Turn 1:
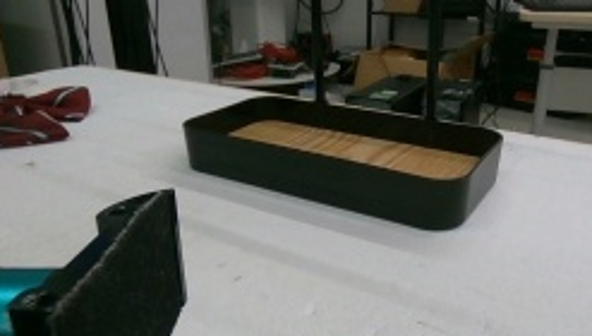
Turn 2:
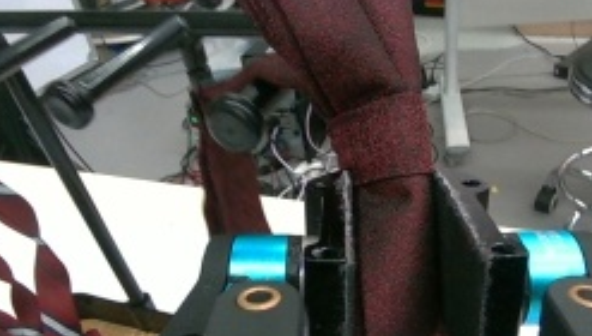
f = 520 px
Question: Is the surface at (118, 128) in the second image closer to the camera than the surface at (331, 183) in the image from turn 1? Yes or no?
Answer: no

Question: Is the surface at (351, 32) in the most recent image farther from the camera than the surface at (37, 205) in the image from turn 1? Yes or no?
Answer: no

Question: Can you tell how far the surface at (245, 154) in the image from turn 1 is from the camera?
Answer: 0.329 metres

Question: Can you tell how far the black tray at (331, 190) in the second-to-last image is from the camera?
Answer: 0.300 metres

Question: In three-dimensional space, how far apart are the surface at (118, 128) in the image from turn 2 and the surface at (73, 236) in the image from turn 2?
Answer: 1.761 metres

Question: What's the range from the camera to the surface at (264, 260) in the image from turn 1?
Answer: 0.254 metres

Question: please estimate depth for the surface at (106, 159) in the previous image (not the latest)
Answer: 0.389 metres

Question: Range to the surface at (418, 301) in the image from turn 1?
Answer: 0.218 metres

